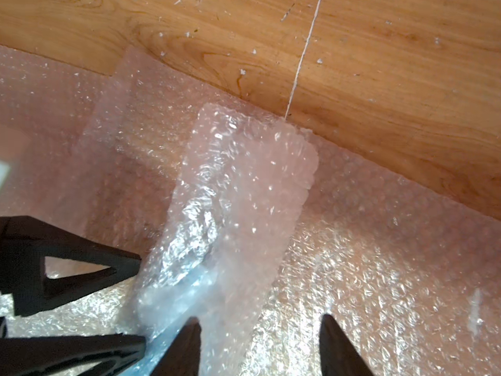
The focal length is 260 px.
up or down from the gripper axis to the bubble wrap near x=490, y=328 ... down
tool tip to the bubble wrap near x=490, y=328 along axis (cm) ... 4.8
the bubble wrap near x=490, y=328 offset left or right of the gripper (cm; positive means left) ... -14.5
